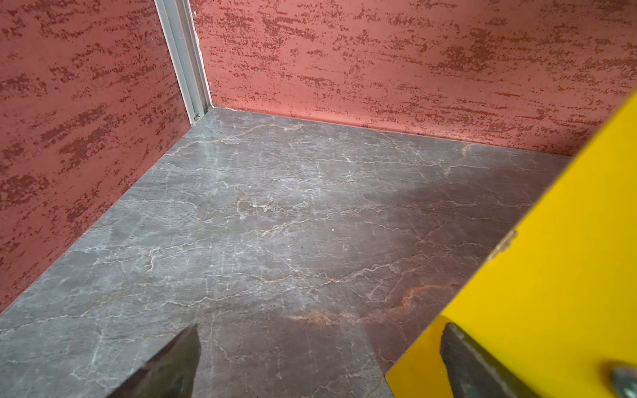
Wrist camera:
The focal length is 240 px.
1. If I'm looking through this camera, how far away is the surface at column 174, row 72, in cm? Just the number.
40.1
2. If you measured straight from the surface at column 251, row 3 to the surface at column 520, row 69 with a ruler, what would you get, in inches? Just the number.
15.7
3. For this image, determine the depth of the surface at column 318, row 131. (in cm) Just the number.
38.8
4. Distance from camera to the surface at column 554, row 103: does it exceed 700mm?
Nope.
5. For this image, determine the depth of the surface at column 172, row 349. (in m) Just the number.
0.080
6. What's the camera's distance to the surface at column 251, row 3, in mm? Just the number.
354
